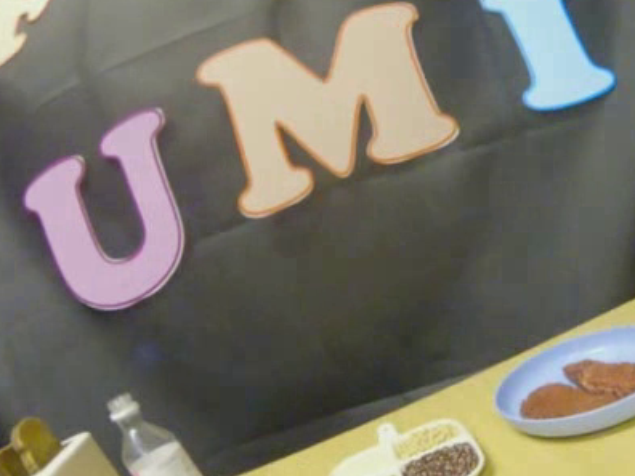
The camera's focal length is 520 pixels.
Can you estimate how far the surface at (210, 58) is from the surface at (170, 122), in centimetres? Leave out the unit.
13.0
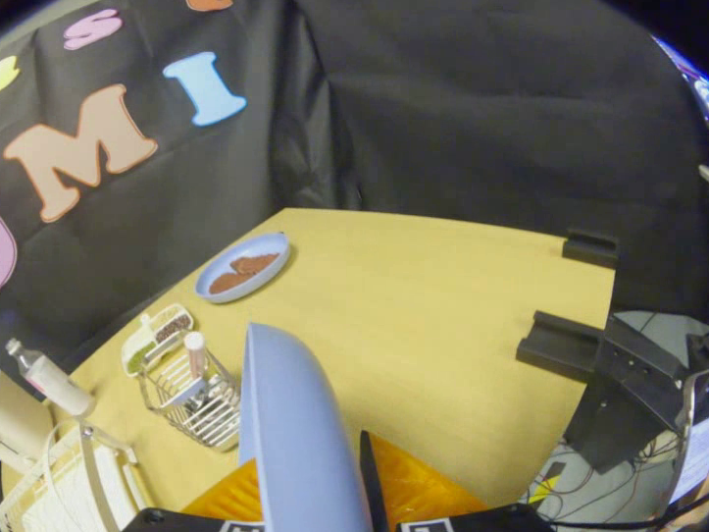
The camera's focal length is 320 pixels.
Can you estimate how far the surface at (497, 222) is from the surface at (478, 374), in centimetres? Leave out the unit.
73.7
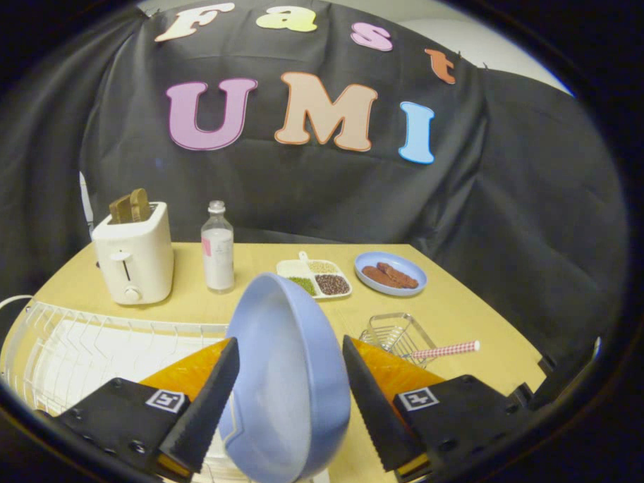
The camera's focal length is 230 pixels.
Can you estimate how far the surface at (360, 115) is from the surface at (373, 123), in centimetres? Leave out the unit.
6.0
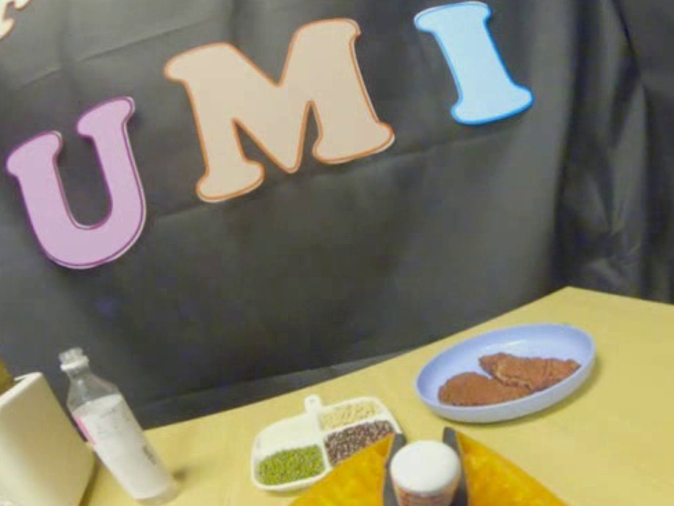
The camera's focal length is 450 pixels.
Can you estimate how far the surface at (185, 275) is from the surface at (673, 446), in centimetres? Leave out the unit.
74.2
